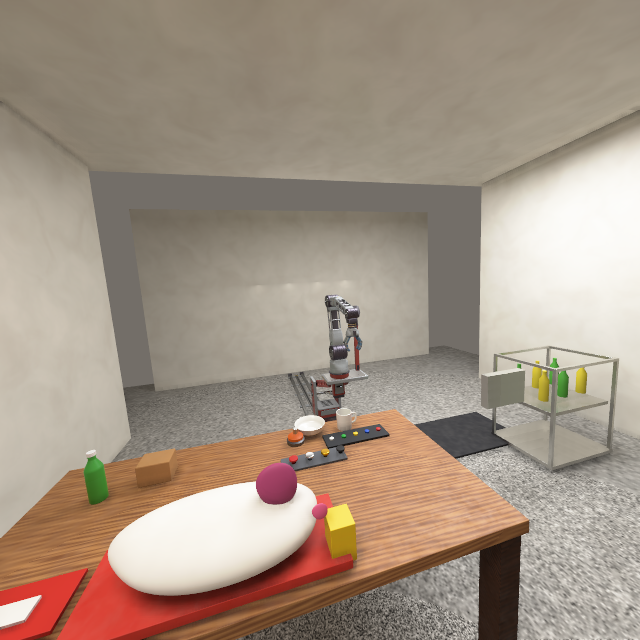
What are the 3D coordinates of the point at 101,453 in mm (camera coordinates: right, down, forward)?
(-2057, 1257, 2470)

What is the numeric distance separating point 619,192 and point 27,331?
196.75 inches

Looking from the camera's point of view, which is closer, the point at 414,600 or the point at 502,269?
the point at 414,600

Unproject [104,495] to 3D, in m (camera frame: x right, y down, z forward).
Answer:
(-0.923, 0.751, 1.123)

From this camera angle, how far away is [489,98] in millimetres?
2020

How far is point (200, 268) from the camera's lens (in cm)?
446.5

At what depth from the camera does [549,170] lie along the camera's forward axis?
117.53 inches

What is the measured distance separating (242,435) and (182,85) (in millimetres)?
3091

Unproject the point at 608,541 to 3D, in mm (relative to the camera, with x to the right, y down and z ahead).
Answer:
(1713, 1316, 1558)

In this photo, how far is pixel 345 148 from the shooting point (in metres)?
2.63

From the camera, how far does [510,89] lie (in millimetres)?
1936

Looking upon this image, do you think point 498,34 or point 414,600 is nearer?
point 414,600

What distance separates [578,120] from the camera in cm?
238.7

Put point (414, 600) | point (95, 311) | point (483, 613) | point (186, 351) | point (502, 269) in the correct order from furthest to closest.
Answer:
point (186, 351), point (502, 269), point (95, 311), point (414, 600), point (483, 613)

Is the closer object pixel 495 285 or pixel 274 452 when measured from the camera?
pixel 274 452

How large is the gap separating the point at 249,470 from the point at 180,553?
1.856 feet

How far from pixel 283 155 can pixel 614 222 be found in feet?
10.74

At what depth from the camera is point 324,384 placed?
7.764ft

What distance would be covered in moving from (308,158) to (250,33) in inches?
55.96

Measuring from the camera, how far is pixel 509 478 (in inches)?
82.23

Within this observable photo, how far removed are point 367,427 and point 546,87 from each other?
276.1 centimetres

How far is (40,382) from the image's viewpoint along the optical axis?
73.20 inches

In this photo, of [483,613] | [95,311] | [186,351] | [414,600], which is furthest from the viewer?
[186,351]
